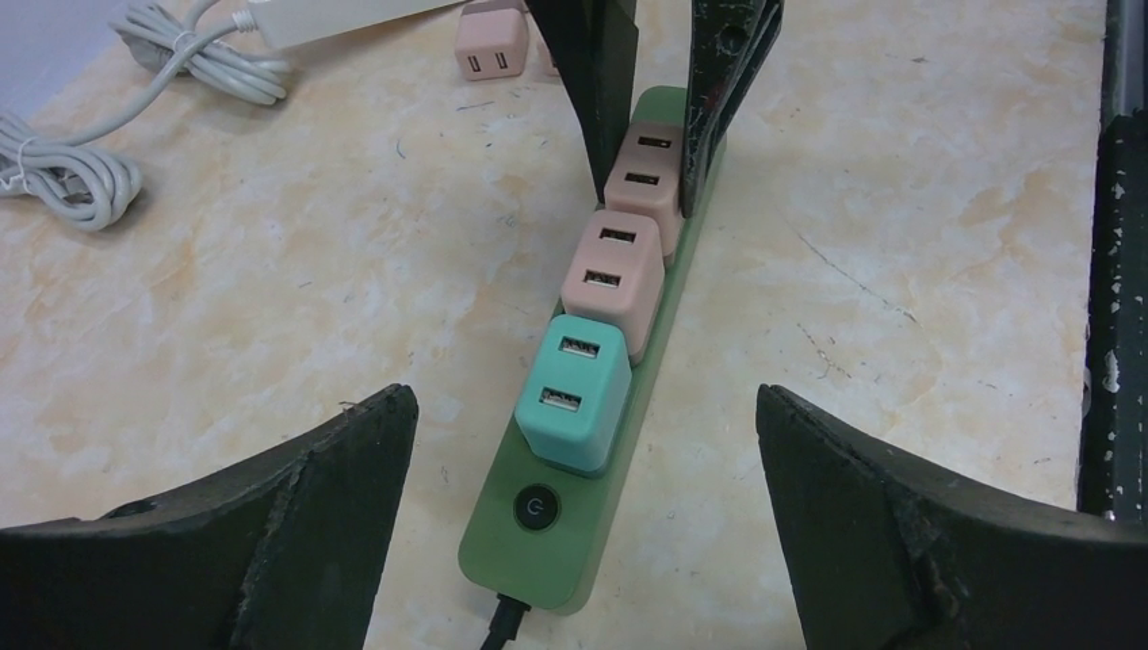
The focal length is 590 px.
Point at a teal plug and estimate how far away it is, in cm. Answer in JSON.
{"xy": [571, 400], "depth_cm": 17.8}
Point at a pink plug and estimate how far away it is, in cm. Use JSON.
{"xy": [492, 39], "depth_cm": 36.2}
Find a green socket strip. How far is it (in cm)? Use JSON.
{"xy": [536, 565], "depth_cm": 20.0}
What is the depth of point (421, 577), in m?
0.234
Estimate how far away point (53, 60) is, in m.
0.483
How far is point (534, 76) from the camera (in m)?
0.376
